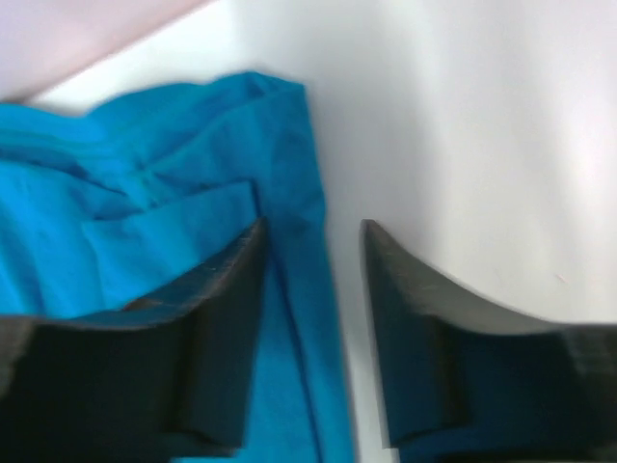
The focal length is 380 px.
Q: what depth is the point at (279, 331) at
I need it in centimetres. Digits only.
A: 17.0
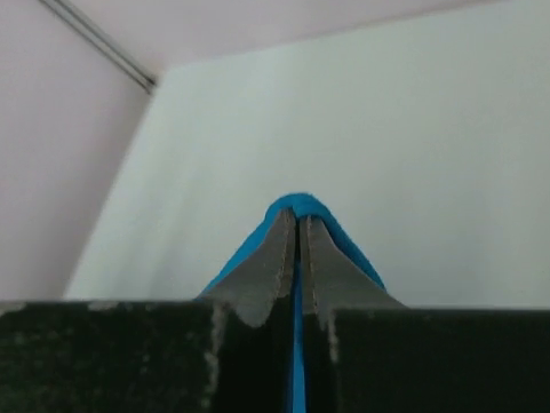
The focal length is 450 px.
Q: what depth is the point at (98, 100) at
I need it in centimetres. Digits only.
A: 102.5
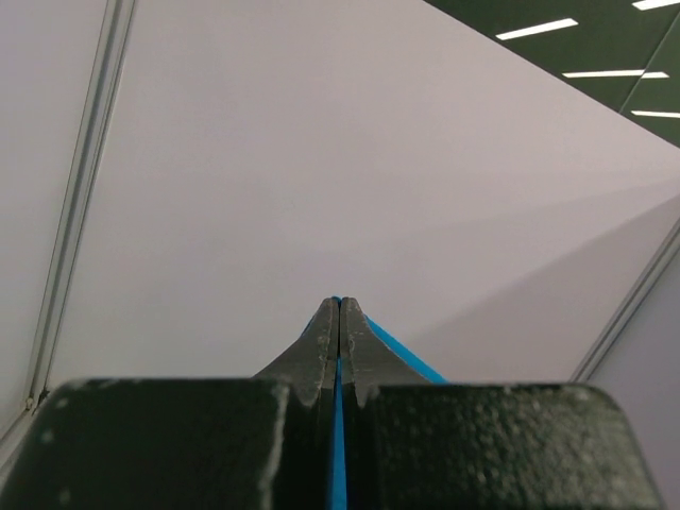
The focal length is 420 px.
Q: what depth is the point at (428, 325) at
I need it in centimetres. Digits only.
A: 94.8
